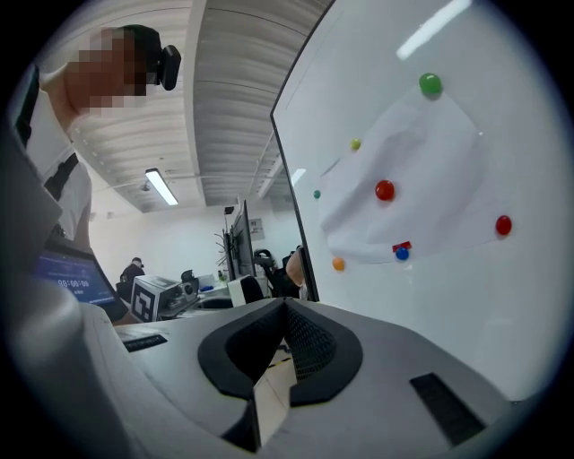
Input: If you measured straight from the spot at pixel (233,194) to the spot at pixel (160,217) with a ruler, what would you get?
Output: Straight line: 203.7 cm.
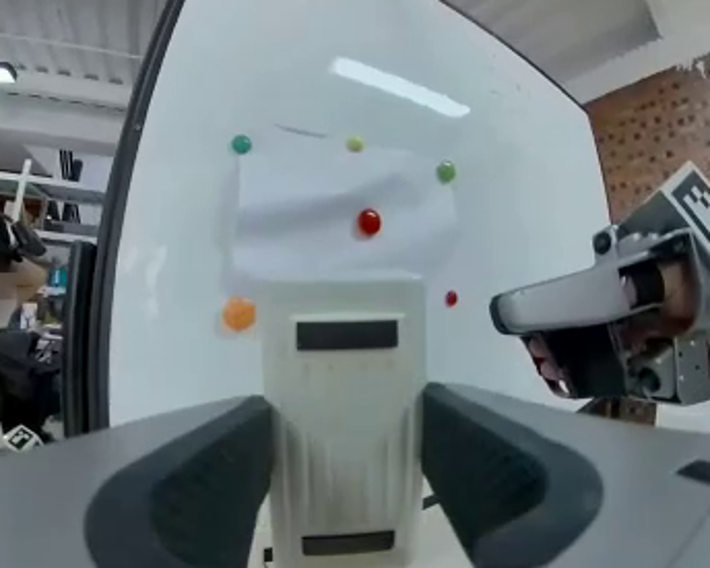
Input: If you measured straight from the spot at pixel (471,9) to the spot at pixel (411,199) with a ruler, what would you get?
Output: Straight line: 206.8 cm.
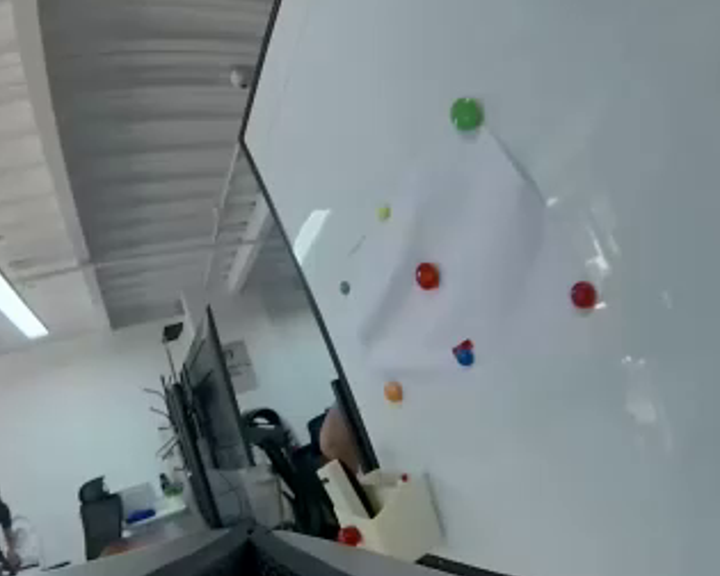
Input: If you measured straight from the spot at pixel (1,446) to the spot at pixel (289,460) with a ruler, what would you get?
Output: Straight line: 306.0 cm.
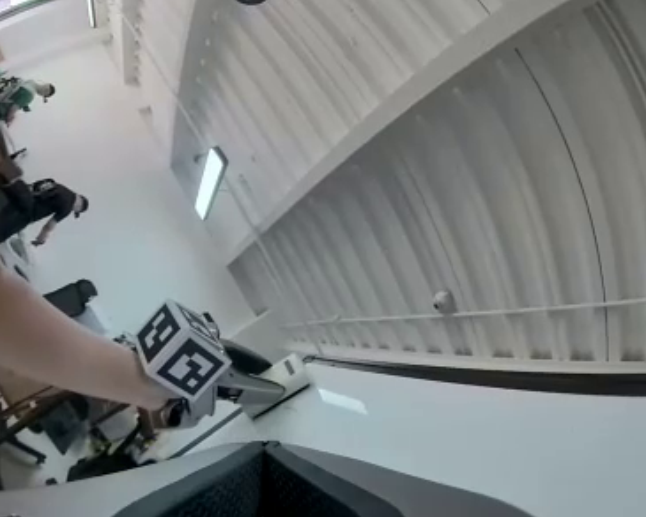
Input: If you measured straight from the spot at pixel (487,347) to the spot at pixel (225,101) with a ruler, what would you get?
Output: Straight line: 293.4 cm.
